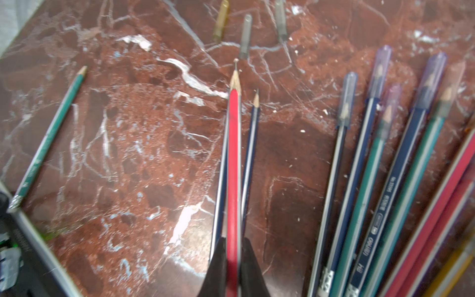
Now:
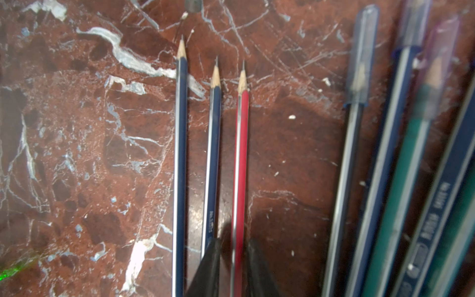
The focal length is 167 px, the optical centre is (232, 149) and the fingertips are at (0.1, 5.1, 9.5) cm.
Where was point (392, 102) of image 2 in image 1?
[363, 128]
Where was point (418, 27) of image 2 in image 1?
[378, 88]
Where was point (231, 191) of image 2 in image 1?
[259, 175]
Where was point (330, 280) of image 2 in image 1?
[322, 237]
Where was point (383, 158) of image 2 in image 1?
[357, 160]
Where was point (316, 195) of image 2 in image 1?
[316, 181]
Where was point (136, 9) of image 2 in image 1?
[203, 51]
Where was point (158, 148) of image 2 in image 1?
[209, 142]
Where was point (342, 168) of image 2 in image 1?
[332, 166]
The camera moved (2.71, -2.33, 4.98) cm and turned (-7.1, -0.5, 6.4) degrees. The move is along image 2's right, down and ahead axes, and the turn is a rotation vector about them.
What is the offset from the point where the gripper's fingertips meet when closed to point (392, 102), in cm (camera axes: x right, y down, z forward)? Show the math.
Same point in image 1: (363, 128)
Lens distortion: small
Corrected for the turn = (363, 128) rotated by (7.1, 0.5, -6.4) degrees = (365, 91)
Parallax in x = 365 − 392 = -27 px
Pixels from centre = 365 − 232 = 133 px
Depth = (focal length × move right − pixels from centre × move ahead) / parallax = (167 × 2.71 − 133 × 4.98) / (-27) = (452.57 − 662.34) / (-27) = -209.77 / (-27) = 7.8 cm
Right of the camera = (x − centre x) × depth / focal length = (392 − 232) × 7.8 / 167 = 7.5 cm
Down from the camera = (y − centre y) × depth / focal length = (102 − 149) × 7.8 / 167 = -2.2 cm
From the fingertips = (right, down, depth) − fingertips = (7.5, -2.2, 7.8) − (0.1, 5.1, 9.5) = (7.4, -7.3, -1.7) cm
Between the fingers? no
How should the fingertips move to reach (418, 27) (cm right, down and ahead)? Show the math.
Same point in image 1: (378, 88)
Lens distortion: small
Corrected for the turn = (378, 88) rotated by (7.1, 0.5, -6.4) degrees = (380, 45)
Parallax in x = 380 − 418 = -38 px
Pixels from centre = 380 − 232 = 148 px
Depth = (focal length × move right − pixels from centre × move ahead) / parallax = (167 × 2.71 − 148 × 4.98) / (-38) = (452.57 − 737.04) / (-38) = -284.47 / (-38) = 7.5 cm
Right of the camera ≈ 8.3 cm
Down from the camera ≈ -5.1 cm
From the fingertips = (right, down, depth) − fingertips = (8.3, -5.1, 7.5) − (0.1, 5.1, 9.5) = (8.2, -10.2, -2.0) cm
Between the fingers? no
